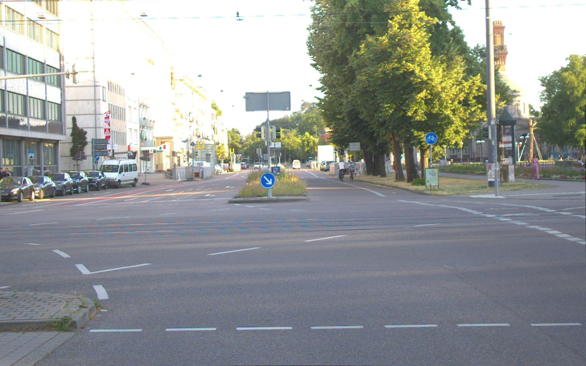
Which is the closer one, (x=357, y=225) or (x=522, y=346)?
(x=522, y=346)

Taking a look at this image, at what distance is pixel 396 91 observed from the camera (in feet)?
199

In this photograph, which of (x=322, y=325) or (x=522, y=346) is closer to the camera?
(x=522, y=346)

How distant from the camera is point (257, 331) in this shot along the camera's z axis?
32.5 ft

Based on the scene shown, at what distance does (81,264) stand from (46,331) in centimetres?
666

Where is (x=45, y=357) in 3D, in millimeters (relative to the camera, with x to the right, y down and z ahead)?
(-2021, 1451, 8592)

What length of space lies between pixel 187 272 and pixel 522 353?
7.11 m

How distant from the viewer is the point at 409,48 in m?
58.0

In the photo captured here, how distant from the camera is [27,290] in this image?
1356cm

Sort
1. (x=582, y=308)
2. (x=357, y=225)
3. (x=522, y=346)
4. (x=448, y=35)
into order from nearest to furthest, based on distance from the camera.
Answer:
(x=522, y=346)
(x=582, y=308)
(x=357, y=225)
(x=448, y=35)

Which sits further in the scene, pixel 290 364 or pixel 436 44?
pixel 436 44

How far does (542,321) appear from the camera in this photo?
1050 cm

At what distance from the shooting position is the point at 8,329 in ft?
32.3

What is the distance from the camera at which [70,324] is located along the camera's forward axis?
9.84 m

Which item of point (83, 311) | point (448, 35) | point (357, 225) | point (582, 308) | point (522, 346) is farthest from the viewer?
point (448, 35)

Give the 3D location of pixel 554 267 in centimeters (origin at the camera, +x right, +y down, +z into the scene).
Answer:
(385, 128, 1527)

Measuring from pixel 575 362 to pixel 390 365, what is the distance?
146 cm

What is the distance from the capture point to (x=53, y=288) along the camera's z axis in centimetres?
1350

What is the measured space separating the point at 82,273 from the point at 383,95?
49.8 metres

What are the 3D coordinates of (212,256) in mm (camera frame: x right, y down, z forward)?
(-1294, 1264, 17198)

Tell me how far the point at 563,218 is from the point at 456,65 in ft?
121

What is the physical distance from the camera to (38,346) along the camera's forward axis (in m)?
9.11

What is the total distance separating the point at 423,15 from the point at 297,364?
170ft
